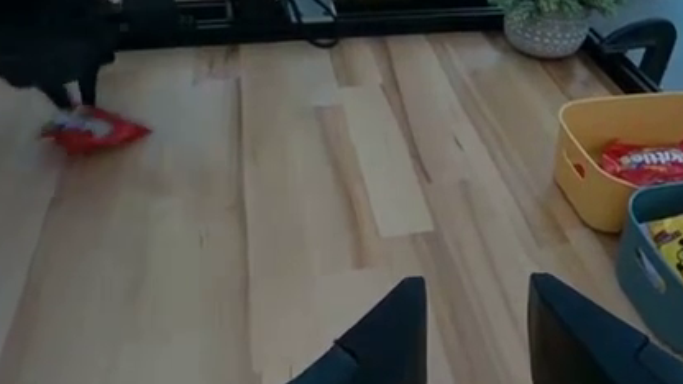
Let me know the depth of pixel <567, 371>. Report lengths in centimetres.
It's about 7.4cm away.
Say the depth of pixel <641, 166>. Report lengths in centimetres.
40.1cm.
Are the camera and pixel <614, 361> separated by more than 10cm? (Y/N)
N
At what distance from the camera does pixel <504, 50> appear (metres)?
Close to 0.597m.
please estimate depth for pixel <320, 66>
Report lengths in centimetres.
It's roughly 57.1cm from the lens.
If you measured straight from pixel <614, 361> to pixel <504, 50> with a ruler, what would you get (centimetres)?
Roughly 58.5cm in a straight line.
